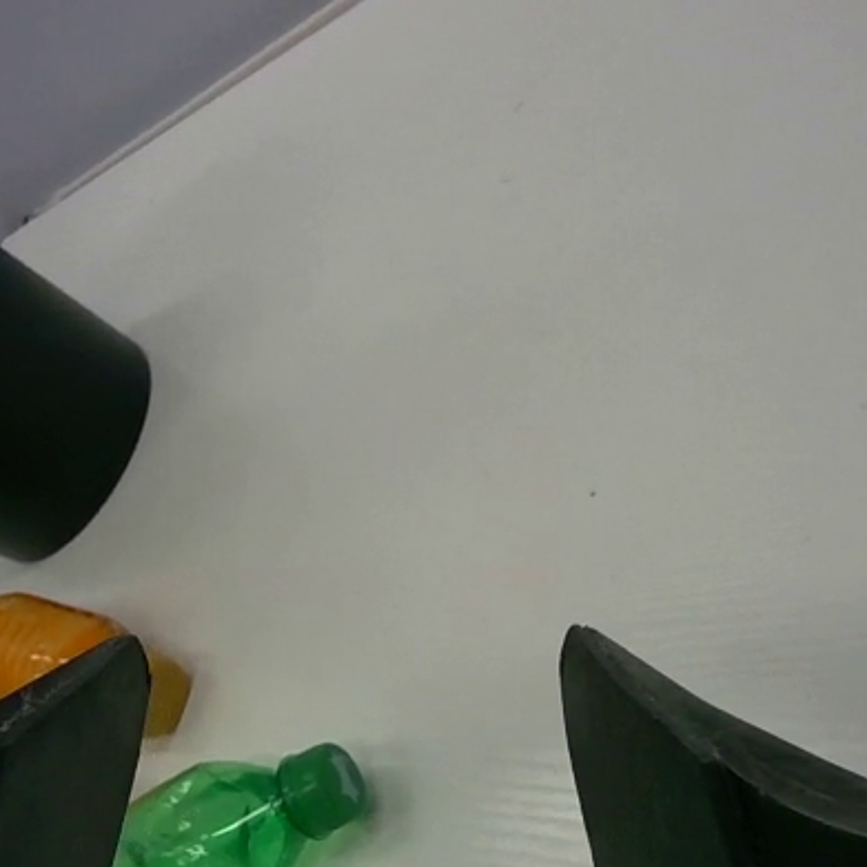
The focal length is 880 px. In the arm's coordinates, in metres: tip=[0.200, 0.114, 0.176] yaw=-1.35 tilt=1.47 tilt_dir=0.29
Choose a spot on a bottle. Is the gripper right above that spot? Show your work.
Bottle: at (213, 841)
Where the gripper would land: (708, 835)
Offset right in the picture ≈ -0.166 m
Offset up in the picture ≈ 0.017 m
Picture right, in the arm's axes = (cos(yaw), sin(yaw)) = (cos(-1.35), sin(-1.35)) = (0.219, -0.976)
Picture up, in the arm's axes = (-sin(yaw), cos(yaw)) = (0.976, 0.219)
Move = offset right * picture right + offset up * picture up = -0.166 * (0.219, -0.976) + 0.017 * (0.976, 0.219) = (-0.020, 0.166) m
Target = tip + move = (0.200, 0.114) + (-0.020, 0.166) = (0.180, 0.280) m
Length of the move = sqrt((-0.020)^2 + 0.166^2) = 0.167 m
Lined up (within 0.02 m)? 0.167 >= 0.02, so no
